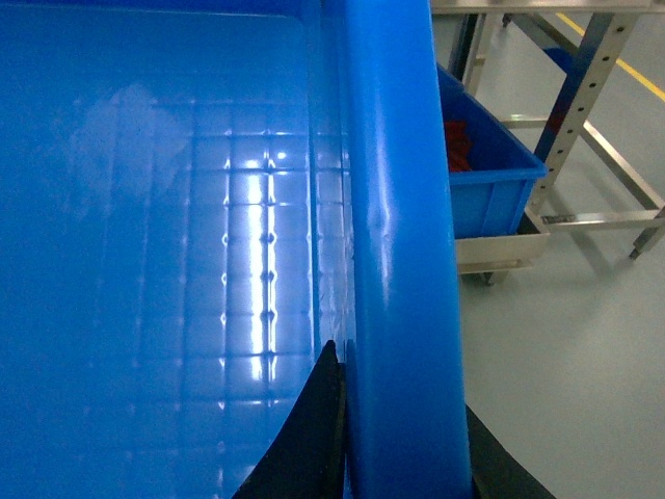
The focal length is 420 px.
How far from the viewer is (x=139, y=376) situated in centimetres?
20.9

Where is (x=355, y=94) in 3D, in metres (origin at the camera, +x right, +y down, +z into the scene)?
(0.003, -0.030, 0.076)

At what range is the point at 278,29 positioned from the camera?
0.27 m

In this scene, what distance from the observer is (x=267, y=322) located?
0.22 metres

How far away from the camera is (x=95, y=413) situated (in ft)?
0.67

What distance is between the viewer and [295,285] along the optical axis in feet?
0.75

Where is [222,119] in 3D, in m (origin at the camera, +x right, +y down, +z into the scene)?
(-0.069, -0.083, 0.247)

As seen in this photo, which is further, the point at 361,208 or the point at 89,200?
the point at 89,200

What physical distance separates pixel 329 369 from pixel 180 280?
16.3cm

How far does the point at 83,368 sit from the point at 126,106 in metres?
0.15

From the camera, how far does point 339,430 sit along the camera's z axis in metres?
0.07

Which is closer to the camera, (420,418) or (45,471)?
(420,418)

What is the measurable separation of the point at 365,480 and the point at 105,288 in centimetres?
20.0

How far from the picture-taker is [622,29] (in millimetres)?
744

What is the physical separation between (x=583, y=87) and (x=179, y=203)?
0.91 m

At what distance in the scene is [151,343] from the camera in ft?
0.70

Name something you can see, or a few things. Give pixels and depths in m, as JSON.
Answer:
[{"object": "metal rack", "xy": [582, 115], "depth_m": 0.900}]
